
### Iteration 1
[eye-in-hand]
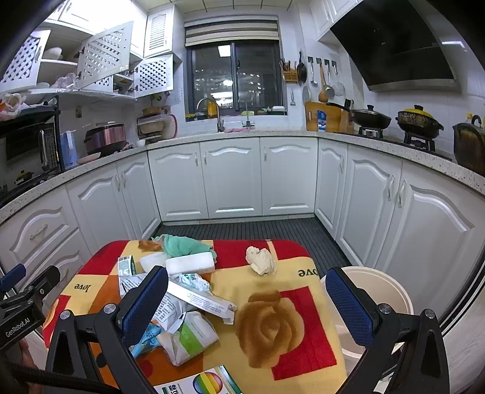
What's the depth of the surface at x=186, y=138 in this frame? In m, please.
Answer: 1.287 m
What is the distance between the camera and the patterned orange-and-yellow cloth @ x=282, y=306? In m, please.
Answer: 0.275 m

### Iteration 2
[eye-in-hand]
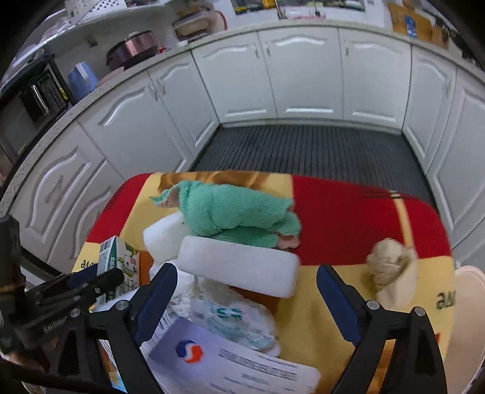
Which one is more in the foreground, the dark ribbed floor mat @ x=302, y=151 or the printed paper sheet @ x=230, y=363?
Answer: the printed paper sheet

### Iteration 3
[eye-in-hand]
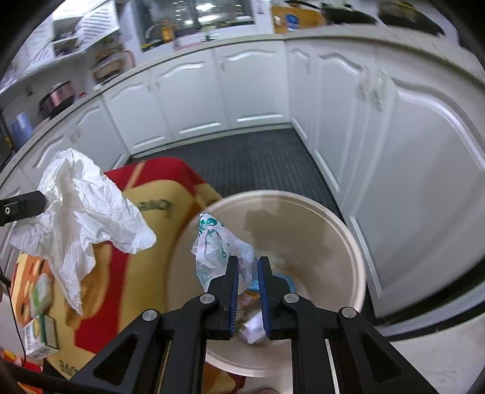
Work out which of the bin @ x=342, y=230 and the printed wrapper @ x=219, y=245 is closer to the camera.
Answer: the printed wrapper
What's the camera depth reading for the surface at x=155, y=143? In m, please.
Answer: 1.329 m
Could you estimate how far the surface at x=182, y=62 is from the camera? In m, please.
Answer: 0.860 m
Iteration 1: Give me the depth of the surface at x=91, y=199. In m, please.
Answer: 0.709 m

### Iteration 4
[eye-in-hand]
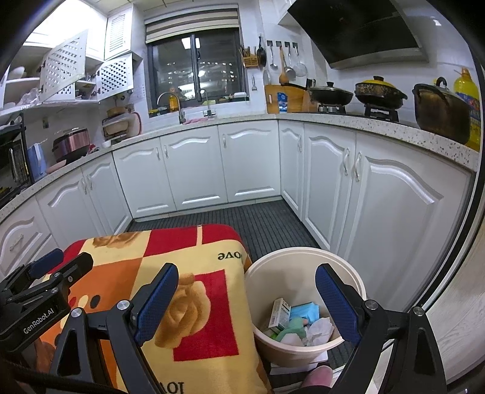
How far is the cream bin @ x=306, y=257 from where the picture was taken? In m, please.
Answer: 0.440 m
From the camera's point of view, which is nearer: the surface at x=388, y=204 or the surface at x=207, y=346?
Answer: the surface at x=207, y=346
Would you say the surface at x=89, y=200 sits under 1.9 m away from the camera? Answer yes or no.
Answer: yes
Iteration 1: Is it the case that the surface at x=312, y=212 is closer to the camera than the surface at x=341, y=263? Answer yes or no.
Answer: no
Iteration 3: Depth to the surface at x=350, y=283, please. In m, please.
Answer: 0.204 m
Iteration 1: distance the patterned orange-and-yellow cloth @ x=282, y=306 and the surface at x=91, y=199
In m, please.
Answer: 0.966 m
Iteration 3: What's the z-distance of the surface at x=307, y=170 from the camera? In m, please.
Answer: 0.981 m
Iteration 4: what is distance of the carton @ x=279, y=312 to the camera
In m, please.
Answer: 0.453 m
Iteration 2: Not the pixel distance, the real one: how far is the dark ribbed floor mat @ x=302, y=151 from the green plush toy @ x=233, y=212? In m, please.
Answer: 0.981 m
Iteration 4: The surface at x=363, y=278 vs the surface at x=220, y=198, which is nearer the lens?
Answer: the surface at x=363, y=278
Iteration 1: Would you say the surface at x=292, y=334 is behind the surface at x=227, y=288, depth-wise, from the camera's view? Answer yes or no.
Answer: no
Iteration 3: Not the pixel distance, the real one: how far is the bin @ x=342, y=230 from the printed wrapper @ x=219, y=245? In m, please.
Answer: 0.189 m
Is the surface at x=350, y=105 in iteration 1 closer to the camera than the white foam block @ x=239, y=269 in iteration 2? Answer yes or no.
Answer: no
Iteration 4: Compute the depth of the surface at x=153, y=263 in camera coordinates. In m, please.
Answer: 0.344 m
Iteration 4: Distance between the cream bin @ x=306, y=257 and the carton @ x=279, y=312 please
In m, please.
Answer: 0.168 m
